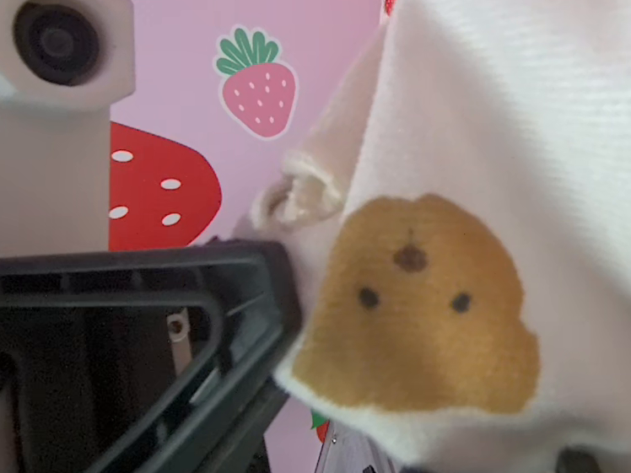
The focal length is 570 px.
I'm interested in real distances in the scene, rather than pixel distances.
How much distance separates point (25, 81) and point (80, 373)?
0.067 metres

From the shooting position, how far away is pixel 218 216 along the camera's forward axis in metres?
0.623

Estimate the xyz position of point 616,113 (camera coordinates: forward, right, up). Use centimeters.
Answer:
(6.5, 3.8, 1.4)

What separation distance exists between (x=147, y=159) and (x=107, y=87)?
43.3cm

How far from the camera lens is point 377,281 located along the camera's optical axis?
0.286ft

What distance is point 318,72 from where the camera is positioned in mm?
577

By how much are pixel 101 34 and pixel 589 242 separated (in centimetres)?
14.4

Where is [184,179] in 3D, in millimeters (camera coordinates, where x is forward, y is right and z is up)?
(605, -115, 54)

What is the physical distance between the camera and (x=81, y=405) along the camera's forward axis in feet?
0.460

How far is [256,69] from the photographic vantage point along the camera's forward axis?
57.1cm

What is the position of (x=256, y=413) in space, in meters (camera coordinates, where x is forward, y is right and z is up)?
(0.111, -0.008, -0.028)

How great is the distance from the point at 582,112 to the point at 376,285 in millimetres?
38

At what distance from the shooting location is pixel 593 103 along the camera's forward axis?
0.067 metres

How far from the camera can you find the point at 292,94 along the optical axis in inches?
22.97

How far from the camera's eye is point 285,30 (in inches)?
22.00

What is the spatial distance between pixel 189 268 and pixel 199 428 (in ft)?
0.081

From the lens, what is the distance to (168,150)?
1.942 feet
